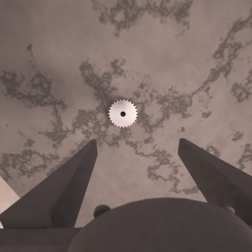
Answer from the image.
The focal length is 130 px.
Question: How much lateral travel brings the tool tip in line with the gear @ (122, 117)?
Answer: Left 1.6 centimetres

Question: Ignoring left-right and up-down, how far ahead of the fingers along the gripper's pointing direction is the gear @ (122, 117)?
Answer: Approx. 11.3 centimetres

